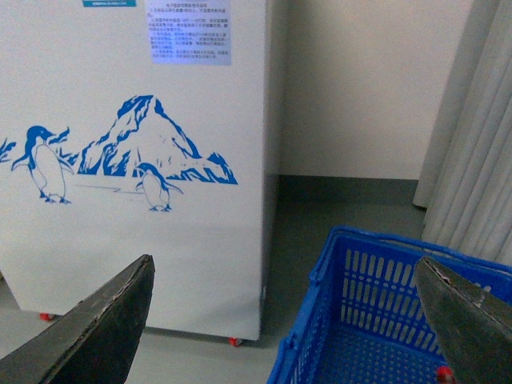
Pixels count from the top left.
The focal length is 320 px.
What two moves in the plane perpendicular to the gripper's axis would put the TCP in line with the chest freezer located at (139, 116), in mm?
Left: 166 millimeters, then down: 52 millimeters.

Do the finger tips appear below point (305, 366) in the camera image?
No.

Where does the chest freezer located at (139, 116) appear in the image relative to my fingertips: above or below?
Above.

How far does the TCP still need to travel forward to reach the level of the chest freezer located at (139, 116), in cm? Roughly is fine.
35 centimeters.

